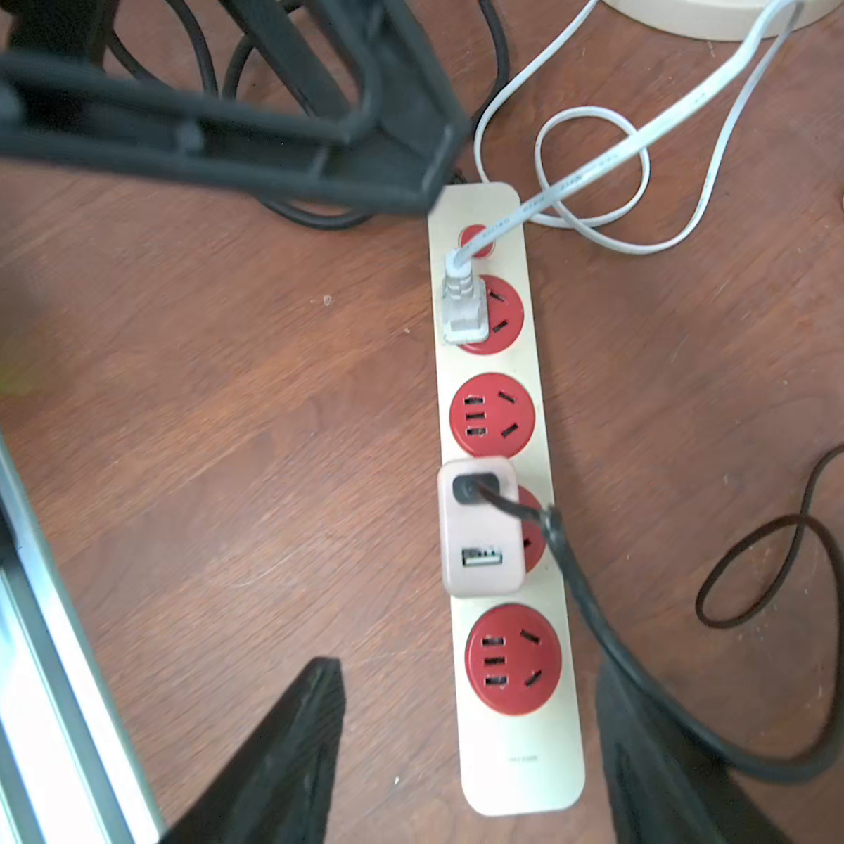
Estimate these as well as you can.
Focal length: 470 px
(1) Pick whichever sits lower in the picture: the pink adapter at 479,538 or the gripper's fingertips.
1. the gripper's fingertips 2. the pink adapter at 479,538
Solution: 1
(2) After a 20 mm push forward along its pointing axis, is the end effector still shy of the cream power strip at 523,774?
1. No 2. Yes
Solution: 2
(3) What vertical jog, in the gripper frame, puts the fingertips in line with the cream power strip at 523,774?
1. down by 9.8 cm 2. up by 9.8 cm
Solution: 1
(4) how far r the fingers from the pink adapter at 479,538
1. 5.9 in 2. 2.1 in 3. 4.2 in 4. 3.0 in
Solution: 2
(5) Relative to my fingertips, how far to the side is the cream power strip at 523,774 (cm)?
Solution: right by 1.7 cm
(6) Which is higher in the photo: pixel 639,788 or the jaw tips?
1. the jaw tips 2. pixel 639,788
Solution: 1
